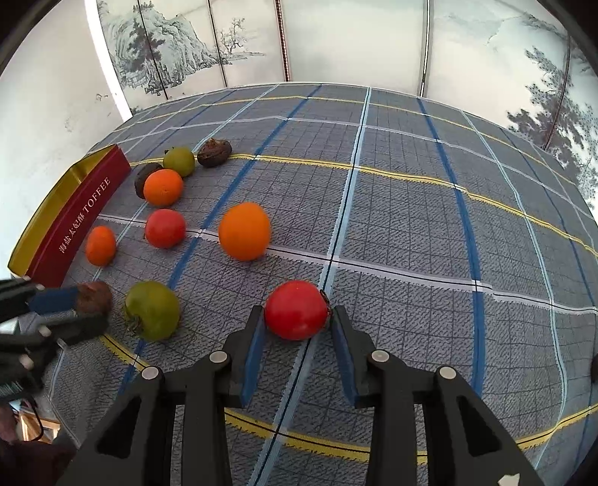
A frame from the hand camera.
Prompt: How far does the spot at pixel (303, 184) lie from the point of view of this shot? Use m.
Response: The depth is 0.200 meters.

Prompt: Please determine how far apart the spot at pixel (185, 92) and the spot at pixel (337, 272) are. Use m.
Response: 1.497 meters or so.

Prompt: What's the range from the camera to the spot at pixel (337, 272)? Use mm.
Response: It's roughly 144 millimeters from the lens.

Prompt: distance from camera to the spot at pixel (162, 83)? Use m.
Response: The spot at pixel (162, 83) sits about 1.021 meters away.

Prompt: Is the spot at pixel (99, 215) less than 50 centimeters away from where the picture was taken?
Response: Yes

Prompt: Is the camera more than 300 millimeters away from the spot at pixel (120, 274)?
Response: No

